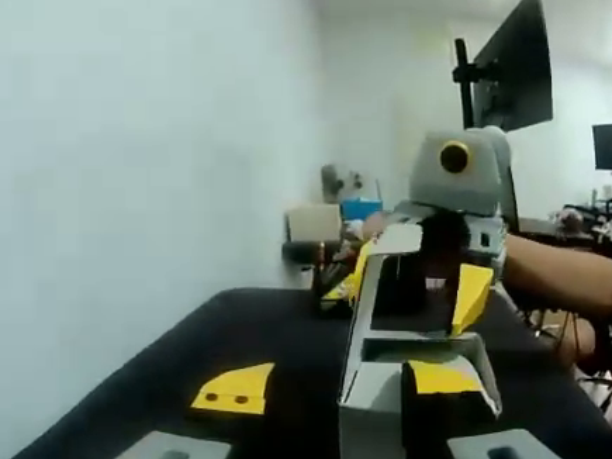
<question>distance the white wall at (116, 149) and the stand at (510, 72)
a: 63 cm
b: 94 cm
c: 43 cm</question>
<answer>b: 94 cm</answer>
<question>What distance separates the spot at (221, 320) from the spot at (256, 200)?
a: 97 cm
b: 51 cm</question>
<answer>b: 51 cm</answer>
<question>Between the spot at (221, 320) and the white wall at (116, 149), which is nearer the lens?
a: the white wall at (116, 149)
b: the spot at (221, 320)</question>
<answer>a: the white wall at (116, 149)</answer>
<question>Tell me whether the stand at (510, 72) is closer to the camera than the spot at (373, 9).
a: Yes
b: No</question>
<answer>a: Yes</answer>
